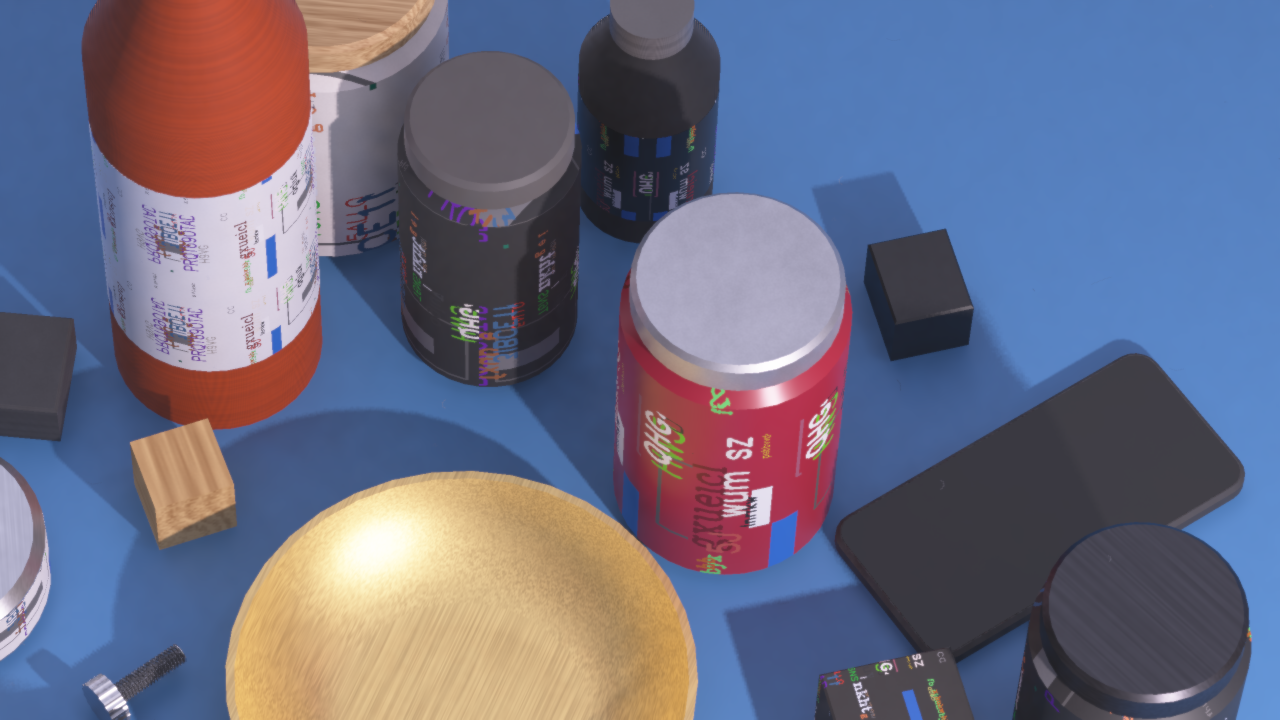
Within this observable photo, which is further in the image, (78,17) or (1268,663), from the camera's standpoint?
(78,17)

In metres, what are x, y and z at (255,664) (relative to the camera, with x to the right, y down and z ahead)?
(-0.133, 0.106, 1.850)

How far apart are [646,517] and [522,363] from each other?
81 millimetres

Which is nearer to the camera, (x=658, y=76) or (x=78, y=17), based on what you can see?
(x=658, y=76)

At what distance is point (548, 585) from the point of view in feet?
6.187

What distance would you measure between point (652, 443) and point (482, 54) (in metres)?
0.149

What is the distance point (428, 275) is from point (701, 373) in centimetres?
13.9

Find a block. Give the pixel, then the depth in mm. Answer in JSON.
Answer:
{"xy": [918, 294], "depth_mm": 1935}

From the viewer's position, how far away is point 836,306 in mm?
1800

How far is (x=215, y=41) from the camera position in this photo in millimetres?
1752

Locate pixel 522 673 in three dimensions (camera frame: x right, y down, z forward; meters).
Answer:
(-0.041, 0.110, 1.874)

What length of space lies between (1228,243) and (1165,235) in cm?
2.3

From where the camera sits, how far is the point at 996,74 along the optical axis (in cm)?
202.1

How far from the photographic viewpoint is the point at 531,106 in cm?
184.8

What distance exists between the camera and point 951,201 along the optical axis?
1989 millimetres

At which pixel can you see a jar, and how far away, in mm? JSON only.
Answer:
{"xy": [730, 383], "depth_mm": 1792}

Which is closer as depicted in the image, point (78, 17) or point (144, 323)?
point (144, 323)

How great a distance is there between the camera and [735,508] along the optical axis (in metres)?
1.856

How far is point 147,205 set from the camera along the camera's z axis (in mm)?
1812
